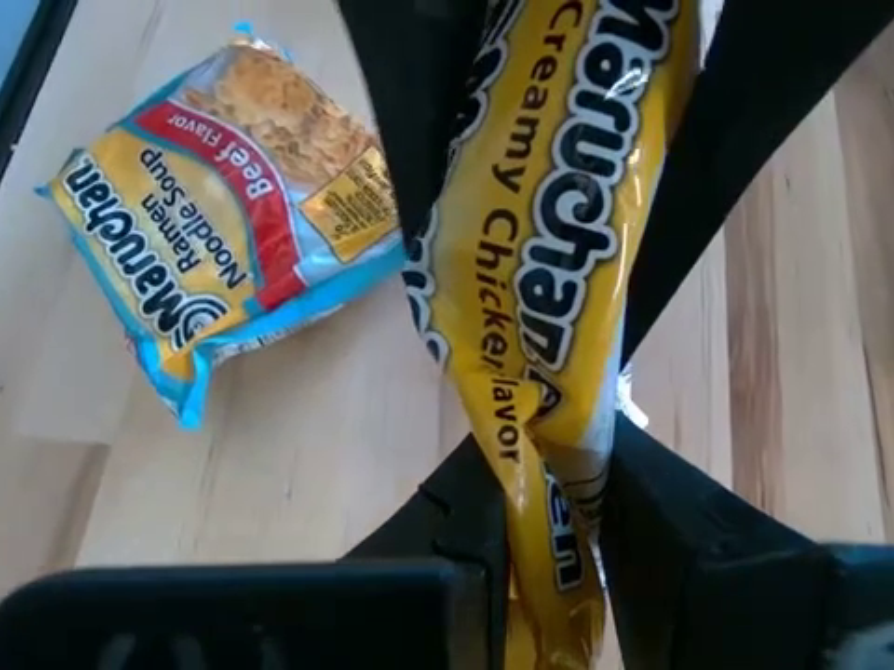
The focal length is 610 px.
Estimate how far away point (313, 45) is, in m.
0.280
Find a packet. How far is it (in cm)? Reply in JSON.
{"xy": [226, 196], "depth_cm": 21.8}
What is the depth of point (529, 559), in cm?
7.8
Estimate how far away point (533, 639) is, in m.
0.080
